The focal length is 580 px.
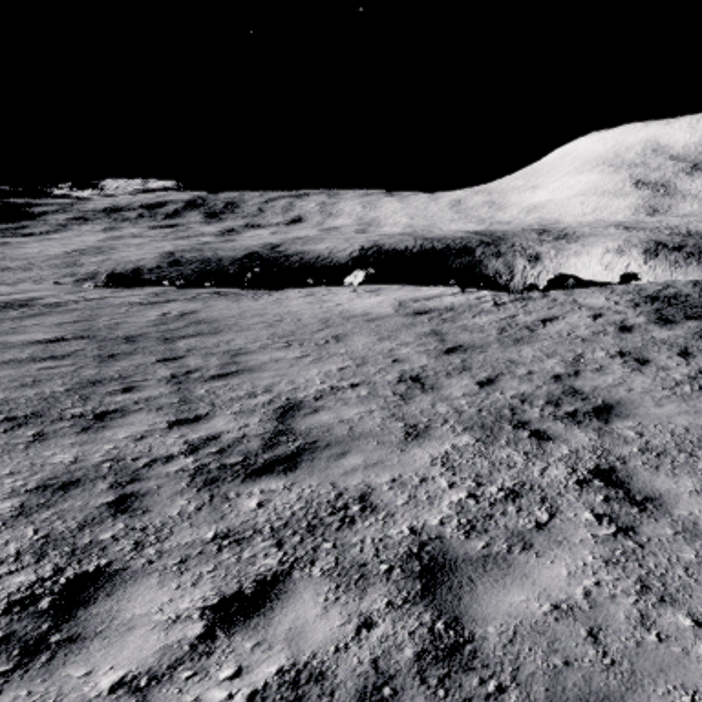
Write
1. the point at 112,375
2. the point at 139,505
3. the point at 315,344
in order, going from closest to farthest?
the point at 139,505 < the point at 112,375 < the point at 315,344

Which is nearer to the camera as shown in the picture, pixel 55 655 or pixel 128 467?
pixel 55 655

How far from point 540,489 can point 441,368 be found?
4.76m

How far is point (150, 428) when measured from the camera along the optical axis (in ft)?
22.9

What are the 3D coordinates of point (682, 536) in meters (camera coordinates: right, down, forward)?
(2.40, 1.34, 3.80)

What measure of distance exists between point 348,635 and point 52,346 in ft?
35.2

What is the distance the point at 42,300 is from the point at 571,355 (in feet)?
56.3

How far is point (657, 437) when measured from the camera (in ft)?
19.4

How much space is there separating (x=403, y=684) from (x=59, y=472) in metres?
4.17

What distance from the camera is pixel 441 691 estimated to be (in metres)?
2.54

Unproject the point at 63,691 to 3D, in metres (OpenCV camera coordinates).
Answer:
(-1.32, 1.60, 2.80)

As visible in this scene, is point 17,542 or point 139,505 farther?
point 139,505

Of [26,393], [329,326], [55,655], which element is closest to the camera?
[55,655]

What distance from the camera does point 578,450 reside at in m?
5.65

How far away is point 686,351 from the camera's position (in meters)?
9.90

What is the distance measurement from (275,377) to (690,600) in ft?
23.1

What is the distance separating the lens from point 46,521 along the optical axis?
15.3 ft

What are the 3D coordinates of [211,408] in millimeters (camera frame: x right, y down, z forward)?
(-1725, 782, 7805)

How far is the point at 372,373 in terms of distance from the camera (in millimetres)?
9213

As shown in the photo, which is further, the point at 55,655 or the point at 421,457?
the point at 421,457

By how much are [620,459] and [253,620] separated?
3827mm

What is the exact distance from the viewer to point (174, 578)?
3752 millimetres

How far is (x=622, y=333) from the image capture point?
11673mm
